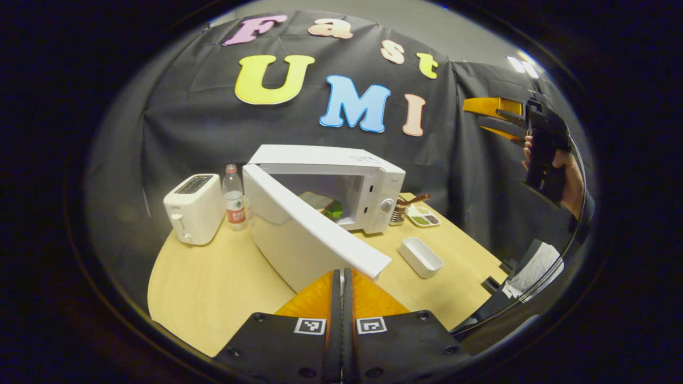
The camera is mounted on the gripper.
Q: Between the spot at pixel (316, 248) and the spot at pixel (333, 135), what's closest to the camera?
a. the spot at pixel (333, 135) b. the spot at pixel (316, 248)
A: b. the spot at pixel (316, 248)
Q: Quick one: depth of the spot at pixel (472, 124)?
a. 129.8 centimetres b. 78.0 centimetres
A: b. 78.0 centimetres
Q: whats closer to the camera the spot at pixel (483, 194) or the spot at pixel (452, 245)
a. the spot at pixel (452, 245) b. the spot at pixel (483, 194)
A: a. the spot at pixel (452, 245)
